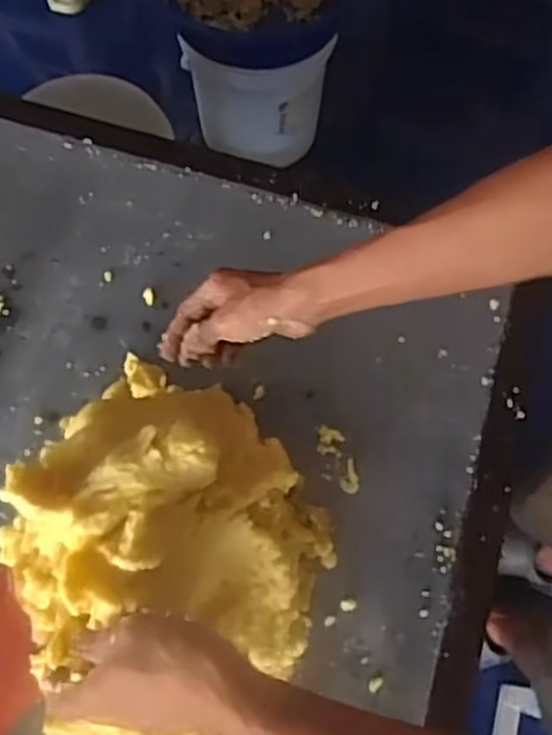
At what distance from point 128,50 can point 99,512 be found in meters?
1.86

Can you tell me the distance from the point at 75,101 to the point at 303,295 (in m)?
0.90

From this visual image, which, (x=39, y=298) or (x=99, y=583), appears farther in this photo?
(x=39, y=298)

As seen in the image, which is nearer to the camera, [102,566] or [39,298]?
[102,566]

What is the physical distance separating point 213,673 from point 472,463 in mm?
361

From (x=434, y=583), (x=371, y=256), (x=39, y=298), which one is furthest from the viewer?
(x=39, y=298)

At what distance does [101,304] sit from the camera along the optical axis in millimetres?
781

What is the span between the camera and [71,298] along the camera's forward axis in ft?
2.55

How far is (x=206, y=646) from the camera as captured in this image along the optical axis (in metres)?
0.47

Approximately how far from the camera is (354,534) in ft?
2.31

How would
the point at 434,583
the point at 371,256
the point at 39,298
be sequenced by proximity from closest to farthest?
the point at 371,256, the point at 434,583, the point at 39,298

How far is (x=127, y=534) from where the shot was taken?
1.729ft

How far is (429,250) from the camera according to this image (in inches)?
19.29

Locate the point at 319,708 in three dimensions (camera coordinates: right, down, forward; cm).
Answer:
(2.4, 18.1, 43.2)

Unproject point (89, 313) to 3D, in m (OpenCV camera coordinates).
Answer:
(-0.194, -0.061, 0.778)

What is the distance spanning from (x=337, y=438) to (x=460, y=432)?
0.392 feet

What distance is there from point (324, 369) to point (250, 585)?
0.758 feet

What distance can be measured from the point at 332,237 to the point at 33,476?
421 mm

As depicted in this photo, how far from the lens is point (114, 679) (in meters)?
0.48

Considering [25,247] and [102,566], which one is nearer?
[102,566]

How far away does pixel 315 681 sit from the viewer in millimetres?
665

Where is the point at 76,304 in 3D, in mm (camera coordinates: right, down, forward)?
(-207, -70, 778)

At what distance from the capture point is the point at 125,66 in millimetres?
2085
